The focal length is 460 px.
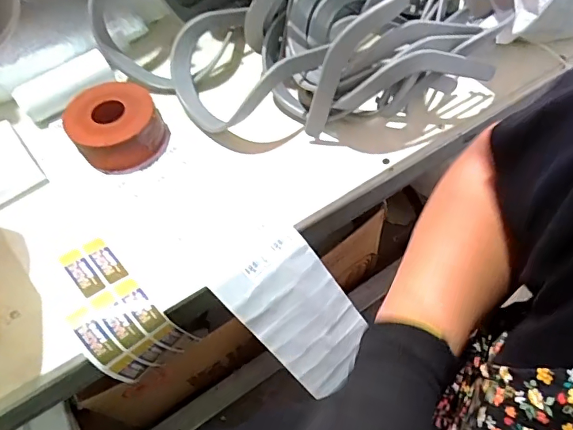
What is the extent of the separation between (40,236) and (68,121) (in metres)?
0.131

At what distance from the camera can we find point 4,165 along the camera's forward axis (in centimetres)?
57.6

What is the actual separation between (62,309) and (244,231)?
0.186m

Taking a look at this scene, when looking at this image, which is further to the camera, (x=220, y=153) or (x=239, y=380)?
(x=239, y=380)

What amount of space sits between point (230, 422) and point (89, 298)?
0.486 metres

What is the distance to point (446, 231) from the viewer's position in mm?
305

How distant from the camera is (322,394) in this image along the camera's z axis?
543mm

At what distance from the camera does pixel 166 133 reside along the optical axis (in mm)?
593

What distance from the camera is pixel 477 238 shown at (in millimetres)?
296

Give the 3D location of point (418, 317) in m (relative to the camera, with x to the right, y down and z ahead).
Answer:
(0.085, 0.066, 0.280)

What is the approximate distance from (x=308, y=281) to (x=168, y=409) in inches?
19.83

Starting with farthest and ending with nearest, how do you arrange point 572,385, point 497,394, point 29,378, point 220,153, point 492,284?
point 220,153 > point 29,378 > point 492,284 > point 497,394 > point 572,385

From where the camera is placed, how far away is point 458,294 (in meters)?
0.283

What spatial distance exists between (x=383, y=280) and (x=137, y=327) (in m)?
0.585

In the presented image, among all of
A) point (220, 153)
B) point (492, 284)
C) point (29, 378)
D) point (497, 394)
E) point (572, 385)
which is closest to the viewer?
point (572, 385)

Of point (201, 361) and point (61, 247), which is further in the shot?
point (201, 361)

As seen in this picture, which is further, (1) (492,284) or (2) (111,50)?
(2) (111,50)

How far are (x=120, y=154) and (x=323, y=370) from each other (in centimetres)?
34.8

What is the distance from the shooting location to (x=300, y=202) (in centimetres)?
52.3

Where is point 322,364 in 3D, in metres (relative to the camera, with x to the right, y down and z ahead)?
(0.045, 0.181, 0.543)

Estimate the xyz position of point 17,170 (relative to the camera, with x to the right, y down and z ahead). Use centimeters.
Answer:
(-30.3, -4.9, 57.4)

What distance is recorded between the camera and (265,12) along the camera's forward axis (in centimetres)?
59.0

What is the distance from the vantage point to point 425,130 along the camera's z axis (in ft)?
1.847
